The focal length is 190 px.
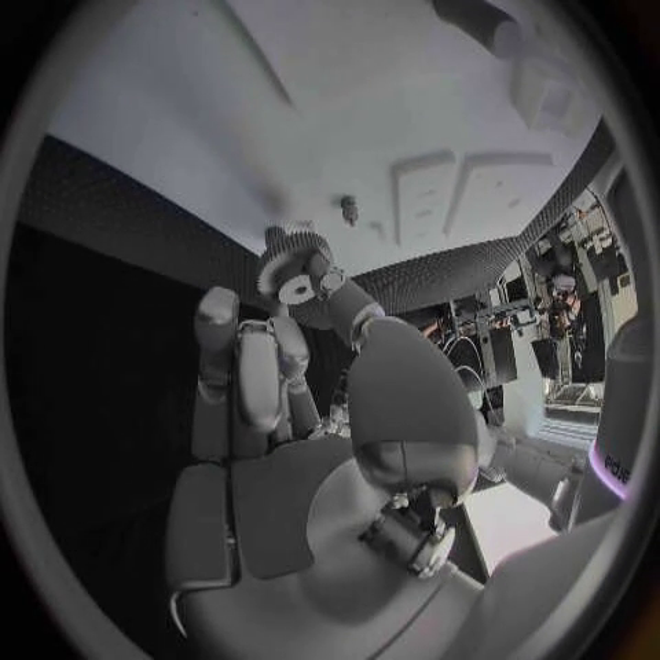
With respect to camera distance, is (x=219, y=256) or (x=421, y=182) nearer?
(x=421, y=182)

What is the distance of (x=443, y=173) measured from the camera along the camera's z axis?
11.5cm

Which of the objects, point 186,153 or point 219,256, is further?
point 219,256

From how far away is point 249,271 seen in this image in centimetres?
24.1

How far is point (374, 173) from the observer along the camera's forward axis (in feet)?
0.407

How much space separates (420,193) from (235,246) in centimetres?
19.5

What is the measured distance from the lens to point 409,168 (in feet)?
0.377

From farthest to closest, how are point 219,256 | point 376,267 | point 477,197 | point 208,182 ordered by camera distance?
point 376,267
point 219,256
point 477,197
point 208,182

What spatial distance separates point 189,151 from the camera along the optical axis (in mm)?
78

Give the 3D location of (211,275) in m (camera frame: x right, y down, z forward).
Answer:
(-0.161, -0.061, 0.228)

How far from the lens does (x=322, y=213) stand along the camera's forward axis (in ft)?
0.532

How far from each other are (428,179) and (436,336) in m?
1.572

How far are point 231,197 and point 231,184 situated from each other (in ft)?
0.038

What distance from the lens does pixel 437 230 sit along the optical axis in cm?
19.4

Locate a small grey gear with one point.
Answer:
(289, 263)

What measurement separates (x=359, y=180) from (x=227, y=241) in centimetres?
14.2

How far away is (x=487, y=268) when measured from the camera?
31.9cm

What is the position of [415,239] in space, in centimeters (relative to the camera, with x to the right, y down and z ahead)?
(11.9, -9.4, 21.5)

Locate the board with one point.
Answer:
[344,112]

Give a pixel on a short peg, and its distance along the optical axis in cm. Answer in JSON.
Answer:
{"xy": [351, 209], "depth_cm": 14.6}
